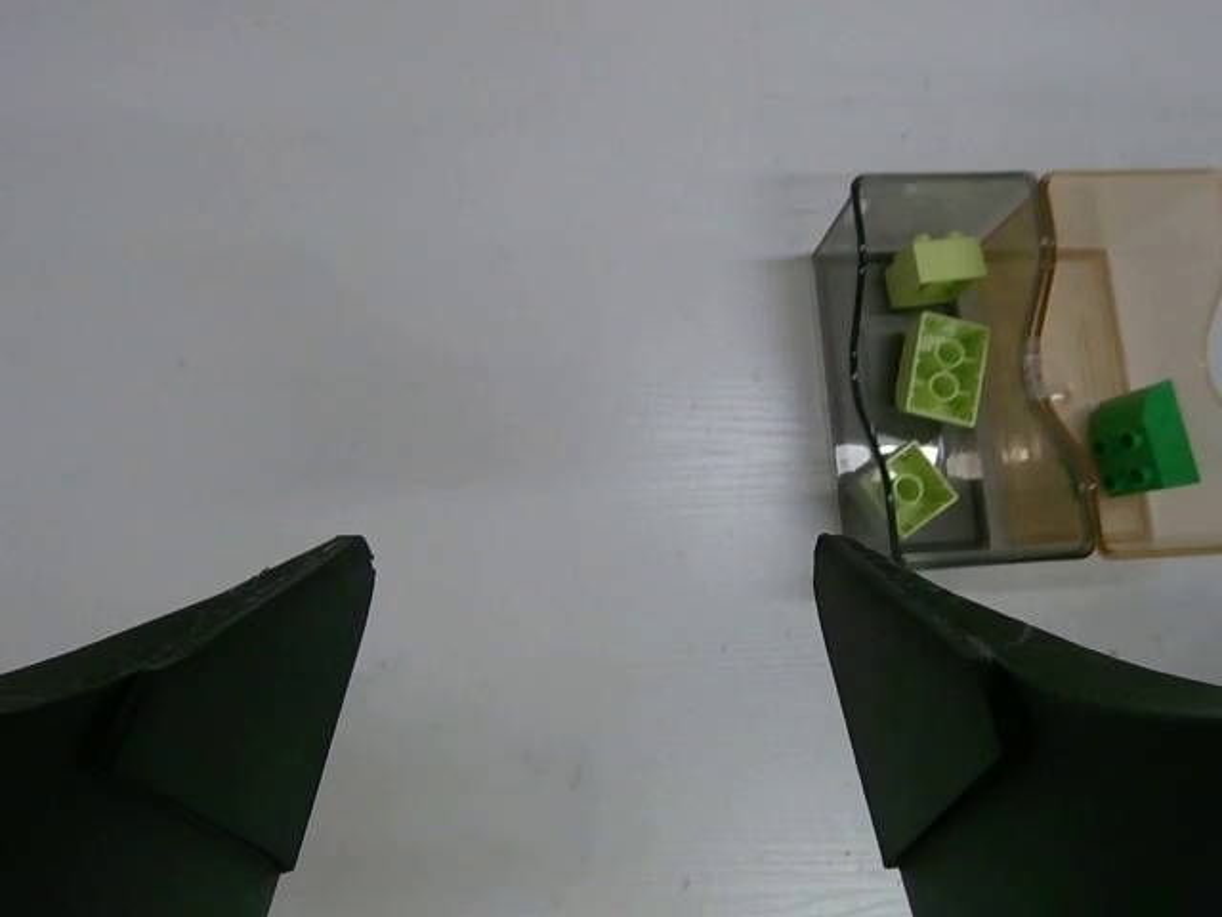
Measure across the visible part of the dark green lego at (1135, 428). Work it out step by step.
True size ≈ 4.5 cm
Edge pixels: (1125, 394), (1153, 490)
Size in the image = sqrt((1153 - 1125)^2 + (490 - 394)^2) = 100 px
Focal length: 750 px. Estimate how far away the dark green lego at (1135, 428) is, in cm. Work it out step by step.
Distance from the camera = focal length * true size / size in the image = 750 * 4.5 / 100 = 33.8 cm
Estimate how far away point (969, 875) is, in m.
0.086
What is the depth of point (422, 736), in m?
0.319
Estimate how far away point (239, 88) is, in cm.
36.0
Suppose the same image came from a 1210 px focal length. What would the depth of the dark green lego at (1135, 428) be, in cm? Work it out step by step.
Distance from the camera = focal length * true size / size in the image = 1210 * 4.5 / 100 = 54.5 cm
